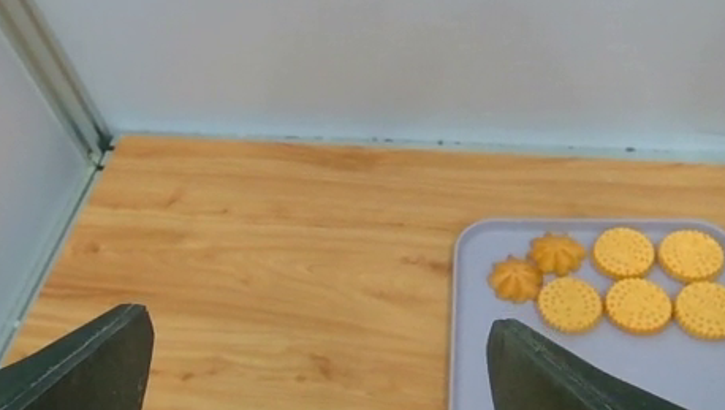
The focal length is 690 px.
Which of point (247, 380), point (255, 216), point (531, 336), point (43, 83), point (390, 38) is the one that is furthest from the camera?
point (43, 83)

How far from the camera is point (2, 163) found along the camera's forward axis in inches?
25.35

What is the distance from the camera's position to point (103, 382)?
116 mm

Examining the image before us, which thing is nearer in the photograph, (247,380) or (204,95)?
(247,380)

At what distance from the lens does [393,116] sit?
67.8cm

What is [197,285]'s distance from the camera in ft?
1.989

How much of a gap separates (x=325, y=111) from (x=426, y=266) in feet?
0.650

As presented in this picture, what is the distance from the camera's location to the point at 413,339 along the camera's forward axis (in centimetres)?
54.7

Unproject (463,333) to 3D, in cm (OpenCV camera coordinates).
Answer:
(7.9, 10.2, 54.3)

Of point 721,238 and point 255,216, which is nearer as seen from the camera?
point 721,238

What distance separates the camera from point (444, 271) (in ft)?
1.919

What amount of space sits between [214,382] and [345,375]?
108 millimetres

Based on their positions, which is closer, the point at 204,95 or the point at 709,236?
the point at 709,236

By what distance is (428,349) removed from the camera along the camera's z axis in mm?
540

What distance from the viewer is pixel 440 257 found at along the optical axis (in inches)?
23.37

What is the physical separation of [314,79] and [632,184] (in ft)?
0.996

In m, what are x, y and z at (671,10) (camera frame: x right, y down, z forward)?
(0.235, -0.147, 0.543)

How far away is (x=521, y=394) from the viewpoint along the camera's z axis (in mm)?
125

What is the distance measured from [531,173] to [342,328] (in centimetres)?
22.9

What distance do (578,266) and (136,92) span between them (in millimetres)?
471

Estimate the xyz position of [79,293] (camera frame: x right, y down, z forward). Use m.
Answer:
(-0.264, 0.083, 0.617)

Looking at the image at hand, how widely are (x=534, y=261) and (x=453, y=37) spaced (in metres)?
0.201

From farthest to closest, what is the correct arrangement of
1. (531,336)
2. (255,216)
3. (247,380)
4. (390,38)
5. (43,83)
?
1. (43,83)
2. (255,216)
3. (390,38)
4. (247,380)
5. (531,336)
